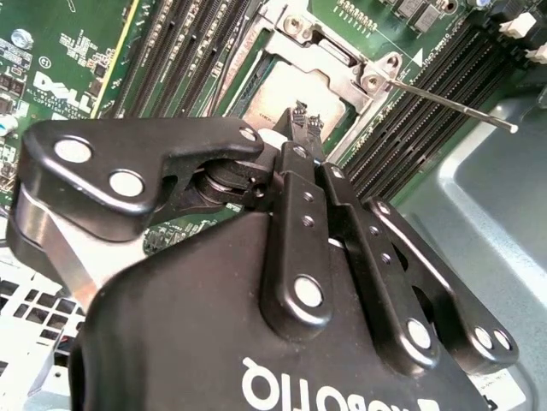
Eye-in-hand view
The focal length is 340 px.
For this image, is the surface at [221, 58] less than 40 cm away from the camera?
Answer: Yep
Estimate the camera's range to the surface at [136, 73]. Round it.
Answer: 15 cm
What's the z-distance of the surface at [57, 129] from the camera? Round it.
Answer: 7 cm
What's the depth to the surface at [422, 245]? Round it.
Answer: 12 cm
Camera-to-surface at [326, 273] range? Round it.
Answer: 8 cm
Need depth of the surface at [539, 142] from the camera. Round it.
Answer: 15 cm
